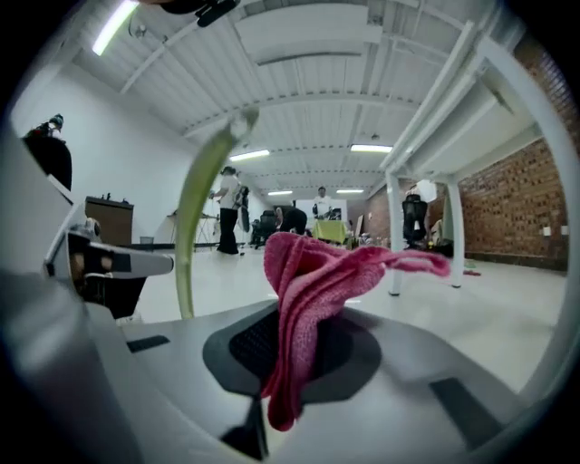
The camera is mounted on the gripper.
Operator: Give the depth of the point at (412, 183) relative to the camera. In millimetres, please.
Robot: ~2755 mm
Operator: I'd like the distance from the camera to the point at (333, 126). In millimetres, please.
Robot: ~2578 mm
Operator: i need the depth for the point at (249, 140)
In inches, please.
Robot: ~123.9 in
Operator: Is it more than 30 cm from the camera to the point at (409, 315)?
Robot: yes
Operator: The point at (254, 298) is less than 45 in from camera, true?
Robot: yes
